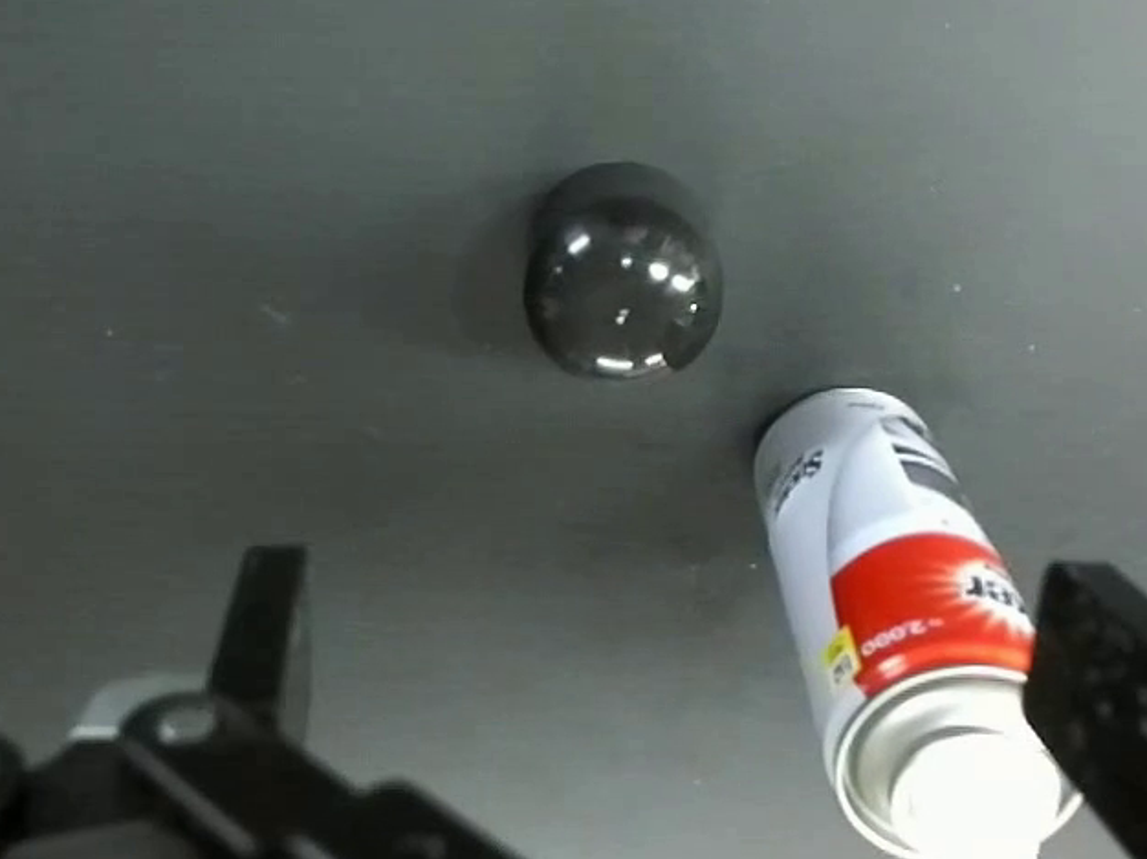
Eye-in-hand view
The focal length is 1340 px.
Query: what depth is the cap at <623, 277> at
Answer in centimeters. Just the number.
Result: 34.1
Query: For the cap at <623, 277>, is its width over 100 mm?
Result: No
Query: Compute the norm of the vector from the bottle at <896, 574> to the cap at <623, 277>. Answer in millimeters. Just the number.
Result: 99
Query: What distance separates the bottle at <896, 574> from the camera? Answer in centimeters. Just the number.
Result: 30.2
